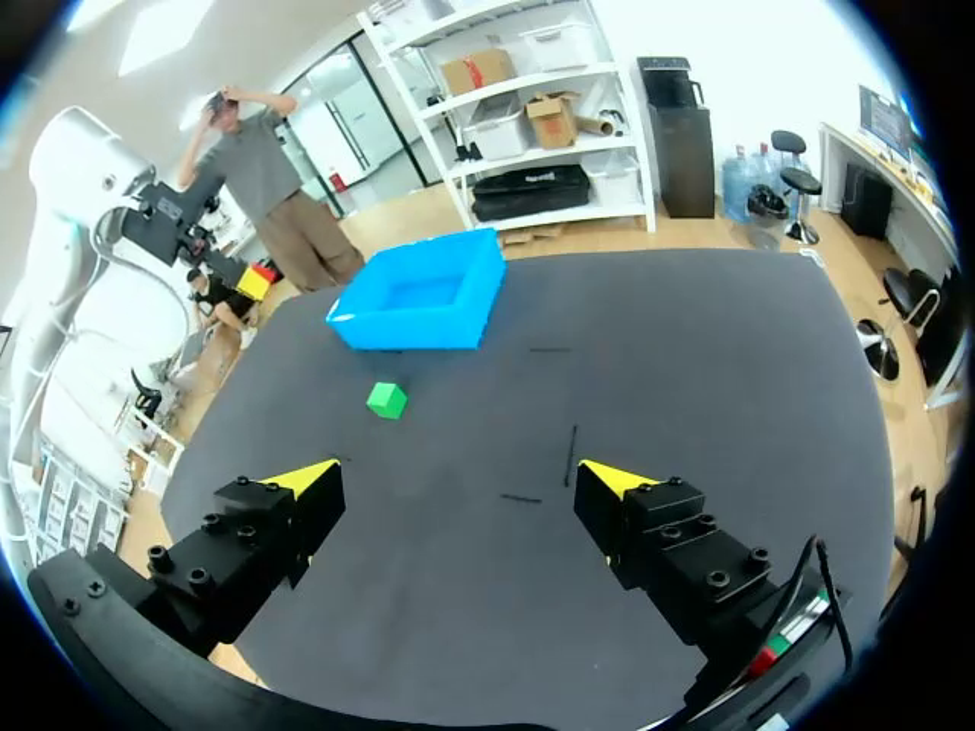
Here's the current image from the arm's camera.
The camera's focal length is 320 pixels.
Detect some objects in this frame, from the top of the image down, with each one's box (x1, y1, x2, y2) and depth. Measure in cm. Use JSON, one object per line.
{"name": "clear plastic storage box", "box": [463, 91, 533, 160], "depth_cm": 129.9}
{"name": "cardboard box", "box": [526, 93, 577, 149], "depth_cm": 117.1}
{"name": "white metal shelf", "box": [448, 132, 634, 180], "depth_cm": 125.2}
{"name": "clear plastic storage box", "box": [580, 151, 643, 206], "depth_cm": 137.9}
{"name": "black bag", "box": [472, 164, 590, 221], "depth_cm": 171.4}
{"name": "white metal shelf", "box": [477, 203, 647, 230], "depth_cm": 158.2}
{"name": "blue plastic bin", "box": [324, 228, 506, 350], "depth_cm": 49.3}
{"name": "green cube", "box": [367, 382, 407, 419], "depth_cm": 35.0}

